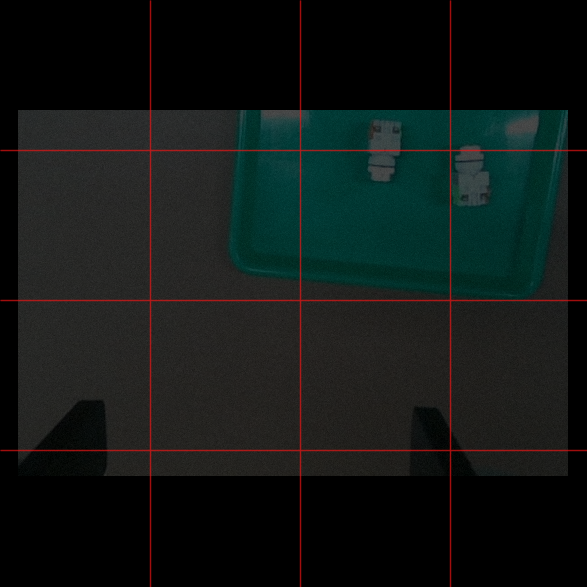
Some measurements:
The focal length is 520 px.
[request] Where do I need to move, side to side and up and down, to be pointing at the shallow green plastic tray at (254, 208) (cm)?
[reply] Move 3.2cm to the left and 6.1cm up.
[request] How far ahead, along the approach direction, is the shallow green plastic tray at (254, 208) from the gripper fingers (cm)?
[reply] Around 42.5cm forward.
